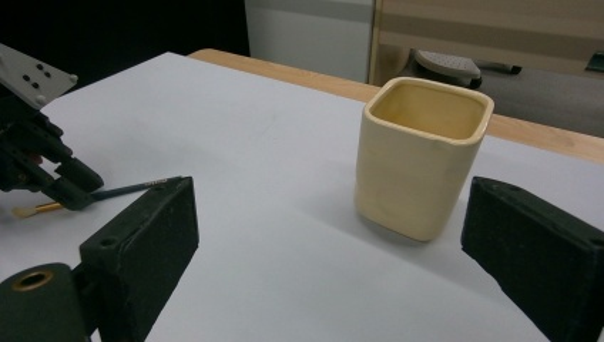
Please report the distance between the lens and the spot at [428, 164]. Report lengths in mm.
208 mm
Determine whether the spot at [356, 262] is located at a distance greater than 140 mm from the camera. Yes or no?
yes
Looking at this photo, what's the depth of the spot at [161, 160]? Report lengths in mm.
370 mm
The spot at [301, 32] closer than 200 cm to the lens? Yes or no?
yes
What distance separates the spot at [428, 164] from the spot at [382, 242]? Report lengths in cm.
9.0 cm
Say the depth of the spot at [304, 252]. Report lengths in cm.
26.3 cm
